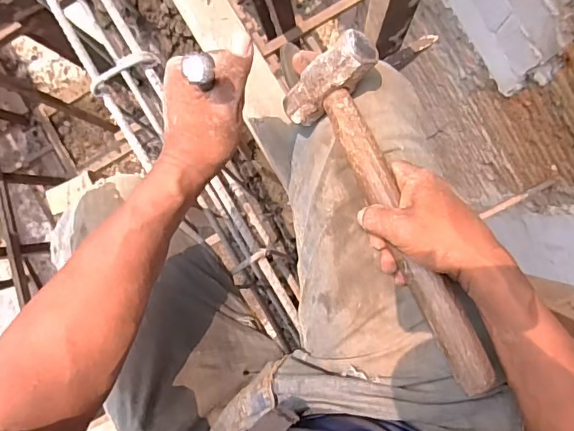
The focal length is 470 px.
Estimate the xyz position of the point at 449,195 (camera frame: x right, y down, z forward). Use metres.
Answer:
(0.128, -0.015, 0.367)

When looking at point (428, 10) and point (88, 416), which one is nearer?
point (88, 416)

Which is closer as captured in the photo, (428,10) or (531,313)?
(531,313)

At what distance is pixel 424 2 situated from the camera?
2.188 m

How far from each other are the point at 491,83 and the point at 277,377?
195.4 cm

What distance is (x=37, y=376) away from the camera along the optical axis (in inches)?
12.40

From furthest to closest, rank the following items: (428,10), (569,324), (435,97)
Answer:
1. (435,97)
2. (428,10)
3. (569,324)

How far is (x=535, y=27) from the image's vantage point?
150.0 cm

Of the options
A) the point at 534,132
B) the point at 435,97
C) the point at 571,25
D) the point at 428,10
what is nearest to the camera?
the point at 571,25

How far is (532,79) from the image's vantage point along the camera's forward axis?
168.3 centimetres

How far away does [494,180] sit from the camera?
2.584 meters

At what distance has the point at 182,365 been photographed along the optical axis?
1.510 feet

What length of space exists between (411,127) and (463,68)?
1952mm

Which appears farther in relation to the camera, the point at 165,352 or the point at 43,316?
the point at 165,352

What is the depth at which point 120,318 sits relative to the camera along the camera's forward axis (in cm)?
34.9

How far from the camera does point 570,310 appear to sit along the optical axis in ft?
2.164

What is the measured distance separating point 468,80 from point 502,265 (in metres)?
2.083

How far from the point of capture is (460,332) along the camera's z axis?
36.2 cm

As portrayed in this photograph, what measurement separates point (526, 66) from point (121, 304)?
175.5cm

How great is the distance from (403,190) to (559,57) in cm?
140.9

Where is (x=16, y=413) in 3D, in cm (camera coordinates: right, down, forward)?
(-16.5, 12.1, 30.2)

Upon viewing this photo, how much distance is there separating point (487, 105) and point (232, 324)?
6.712ft

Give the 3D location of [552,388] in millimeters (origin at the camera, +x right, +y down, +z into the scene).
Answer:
(193, 126, 333)
